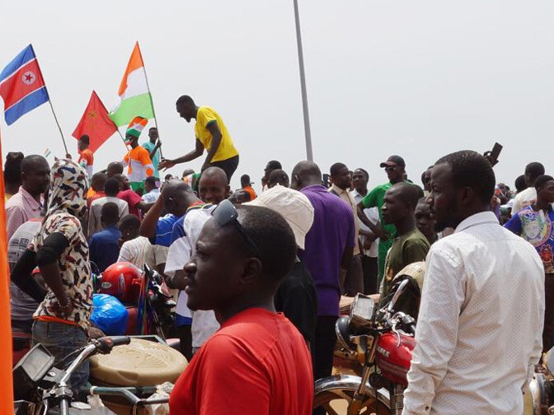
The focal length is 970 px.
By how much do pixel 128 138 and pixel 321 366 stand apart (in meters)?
8.38

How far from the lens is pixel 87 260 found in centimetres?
561

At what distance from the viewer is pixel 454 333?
365 cm

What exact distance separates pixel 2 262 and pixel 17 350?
3330mm

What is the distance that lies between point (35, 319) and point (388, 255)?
268cm

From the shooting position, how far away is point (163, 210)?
9.35m

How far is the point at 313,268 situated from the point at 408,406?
10.6 ft

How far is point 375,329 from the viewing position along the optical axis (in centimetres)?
604

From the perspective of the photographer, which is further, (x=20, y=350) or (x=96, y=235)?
(x=96, y=235)

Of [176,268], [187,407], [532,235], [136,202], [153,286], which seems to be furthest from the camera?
[136,202]

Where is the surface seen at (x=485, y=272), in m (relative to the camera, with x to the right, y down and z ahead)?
(0.78, 0.24, 3.68)

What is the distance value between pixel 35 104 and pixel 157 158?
3960 mm

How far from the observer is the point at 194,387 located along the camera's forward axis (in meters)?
2.41

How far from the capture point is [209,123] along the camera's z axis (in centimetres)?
968

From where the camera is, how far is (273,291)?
2.67m

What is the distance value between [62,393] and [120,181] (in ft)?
25.6

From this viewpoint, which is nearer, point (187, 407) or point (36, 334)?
point (187, 407)

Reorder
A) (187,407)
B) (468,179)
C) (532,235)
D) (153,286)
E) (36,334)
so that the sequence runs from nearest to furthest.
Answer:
(187,407)
(468,179)
(36,334)
(153,286)
(532,235)

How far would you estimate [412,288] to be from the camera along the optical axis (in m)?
6.33

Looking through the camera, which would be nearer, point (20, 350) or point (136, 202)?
point (20, 350)

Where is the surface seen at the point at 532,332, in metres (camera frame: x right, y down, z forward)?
(1.00, 0.49, 3.83)

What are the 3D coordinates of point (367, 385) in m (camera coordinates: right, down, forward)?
(0.59, 1.16, 6.33)

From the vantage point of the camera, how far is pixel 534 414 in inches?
190
